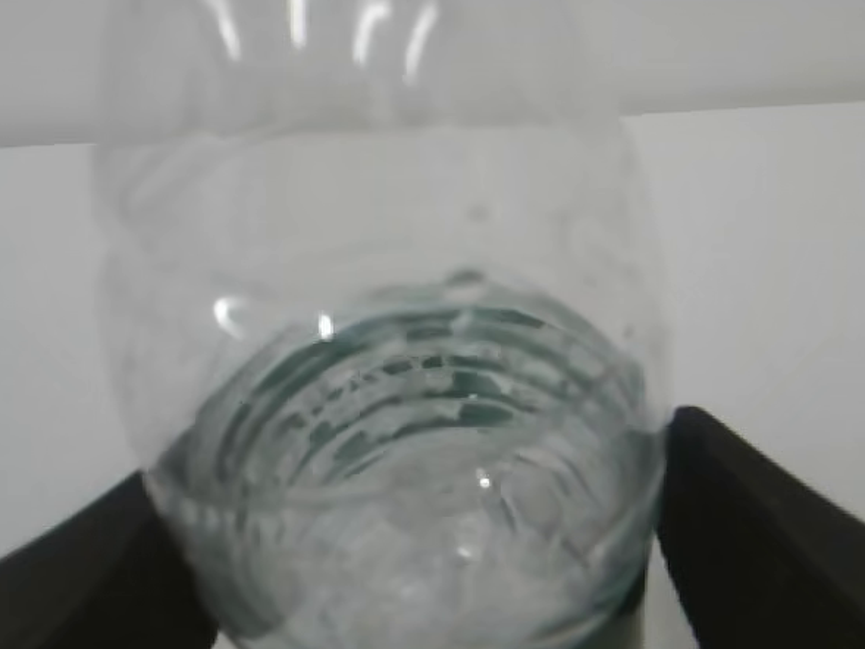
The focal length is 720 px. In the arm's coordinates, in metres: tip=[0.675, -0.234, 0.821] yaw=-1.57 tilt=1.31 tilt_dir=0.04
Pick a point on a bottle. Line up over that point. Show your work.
Bottle: at (341, 235)
Spot straight below the gripper: (482, 610)
Gap right in the picture ≈ -0.054 m
Gap up in the picture ≈ 0.178 m
Picture right, in the arm's axes = (cos(yaw), sin(yaw)) = (cos(-1.57), sin(-1.57)) = (0.001, -1.000)
Picture up, in the arm's axes = (-sin(yaw), cos(yaw)) = (1.000, 0.001)
Move = gap right * picture right + gap up * picture up = -0.054 * (0.001, -1.000) + 0.178 * (1.000, 0.001) = (0.178, 0.054) m
Goal = tip + move = (0.675, -0.234) + (0.178, 0.054) = (0.853, -0.180) m
Length of the move = sqrt(0.178^2 + 0.054^2) = 0.186 m
Lined up already (within 0.02 m)? 0.186 >= 0.02, so no
